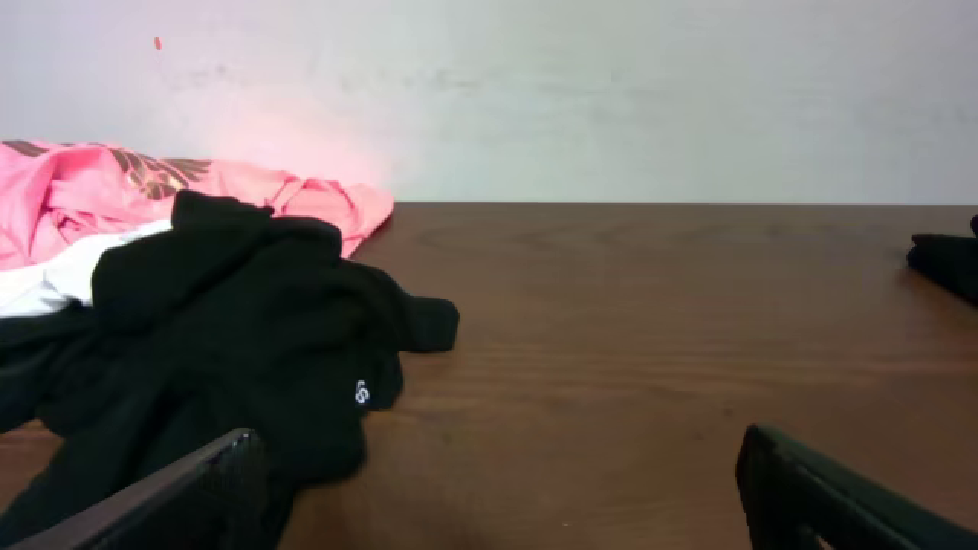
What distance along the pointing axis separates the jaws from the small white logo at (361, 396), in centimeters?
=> 16.5 centimeters
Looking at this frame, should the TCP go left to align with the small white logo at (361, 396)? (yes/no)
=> yes
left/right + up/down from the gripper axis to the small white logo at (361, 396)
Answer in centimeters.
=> left 7.9 centimeters, down 12.5 centimeters
